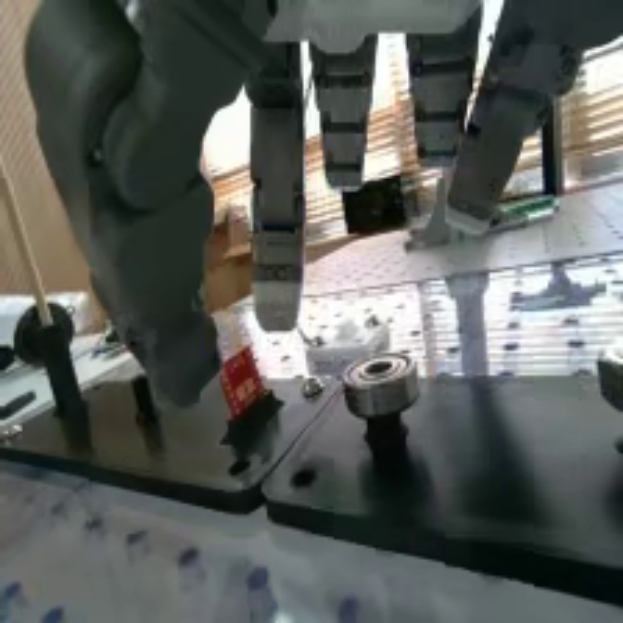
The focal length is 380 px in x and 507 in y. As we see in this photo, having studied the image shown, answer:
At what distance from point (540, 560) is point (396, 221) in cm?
246.3

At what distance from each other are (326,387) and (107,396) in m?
0.151

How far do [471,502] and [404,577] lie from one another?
21mm

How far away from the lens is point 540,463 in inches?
3.74

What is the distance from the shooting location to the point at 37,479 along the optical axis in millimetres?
176

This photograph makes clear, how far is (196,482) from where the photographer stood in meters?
0.126

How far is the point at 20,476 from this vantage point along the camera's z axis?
0.184 m

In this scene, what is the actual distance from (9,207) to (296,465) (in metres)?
0.203

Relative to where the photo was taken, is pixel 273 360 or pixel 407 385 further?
pixel 273 360

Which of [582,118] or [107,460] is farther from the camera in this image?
[582,118]

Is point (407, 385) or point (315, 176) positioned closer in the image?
point (407, 385)

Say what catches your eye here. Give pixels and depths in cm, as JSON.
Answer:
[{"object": "metal bearing", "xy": [379, 385], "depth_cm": 11.2}, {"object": "black holder", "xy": [254, 421], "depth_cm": 15.2}, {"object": "small red pcb board", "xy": [240, 379], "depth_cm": 15.2}, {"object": "black plate", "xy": [168, 451], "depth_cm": 15.0}]

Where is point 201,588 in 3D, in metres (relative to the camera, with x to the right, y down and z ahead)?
(-0.029, 0.053, 0.097)

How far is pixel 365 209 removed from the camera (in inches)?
100.43

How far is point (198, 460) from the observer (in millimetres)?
139

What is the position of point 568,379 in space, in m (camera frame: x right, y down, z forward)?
(0.084, 0.017, 0.125)

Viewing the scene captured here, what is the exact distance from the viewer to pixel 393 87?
96.33 inches

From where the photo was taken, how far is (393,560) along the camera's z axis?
0.294 ft
